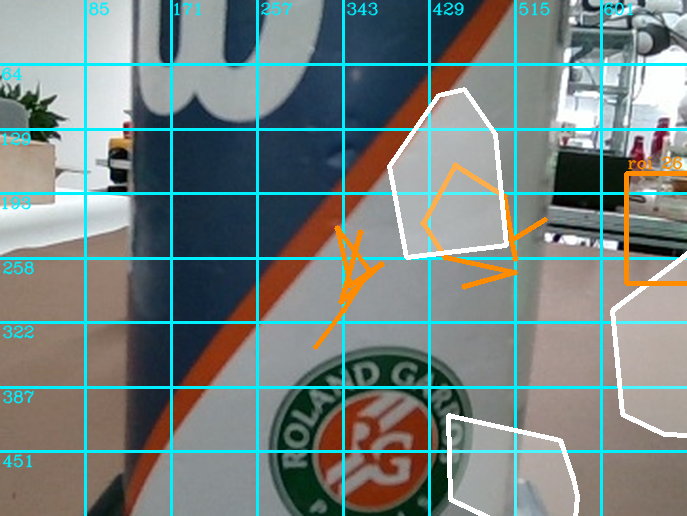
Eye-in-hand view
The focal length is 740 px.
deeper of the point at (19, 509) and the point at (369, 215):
The point at (19, 509)
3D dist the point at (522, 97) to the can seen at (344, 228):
0.03m
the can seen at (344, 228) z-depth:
0.10m
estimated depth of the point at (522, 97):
0.10m
